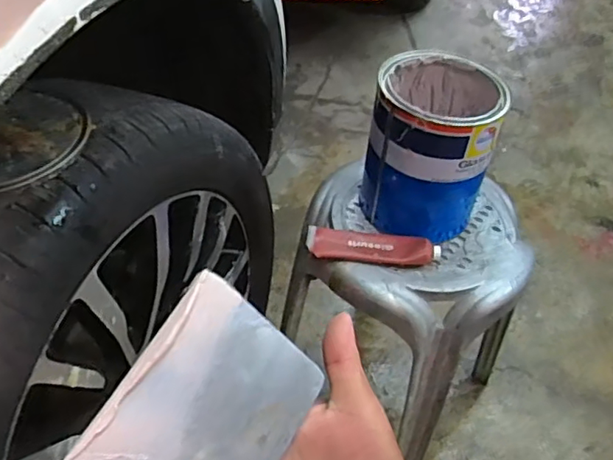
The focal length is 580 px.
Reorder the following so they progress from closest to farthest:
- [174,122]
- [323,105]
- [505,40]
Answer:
1. [174,122]
2. [323,105]
3. [505,40]

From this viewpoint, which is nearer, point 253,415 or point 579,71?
point 253,415

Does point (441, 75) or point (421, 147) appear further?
point (441, 75)

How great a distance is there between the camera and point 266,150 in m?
0.99

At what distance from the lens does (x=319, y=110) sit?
182.6 cm

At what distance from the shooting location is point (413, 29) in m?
2.28

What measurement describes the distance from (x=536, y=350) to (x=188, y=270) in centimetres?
89.5

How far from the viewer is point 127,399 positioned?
324mm

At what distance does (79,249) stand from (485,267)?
50.8 centimetres

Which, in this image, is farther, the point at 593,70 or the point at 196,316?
the point at 593,70

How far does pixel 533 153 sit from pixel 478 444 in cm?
106.4

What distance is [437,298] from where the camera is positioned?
72.9 cm

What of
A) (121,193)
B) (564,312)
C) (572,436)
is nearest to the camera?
(121,193)

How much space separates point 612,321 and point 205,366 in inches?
51.03

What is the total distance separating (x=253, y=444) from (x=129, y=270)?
0.47m

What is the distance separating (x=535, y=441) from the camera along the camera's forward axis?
1063 millimetres

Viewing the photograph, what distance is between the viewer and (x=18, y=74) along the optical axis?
1.144 feet

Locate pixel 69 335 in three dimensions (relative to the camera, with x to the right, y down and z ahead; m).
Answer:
(-0.287, 0.128, 0.719)

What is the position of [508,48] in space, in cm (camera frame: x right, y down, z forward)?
(80.0, -71.9, 223.0)

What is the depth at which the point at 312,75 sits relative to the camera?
203.4 centimetres

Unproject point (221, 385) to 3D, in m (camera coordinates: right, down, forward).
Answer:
(-0.049, 0.090, 0.339)

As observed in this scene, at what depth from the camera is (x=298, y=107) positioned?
188.7 cm

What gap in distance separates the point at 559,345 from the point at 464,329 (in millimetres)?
691
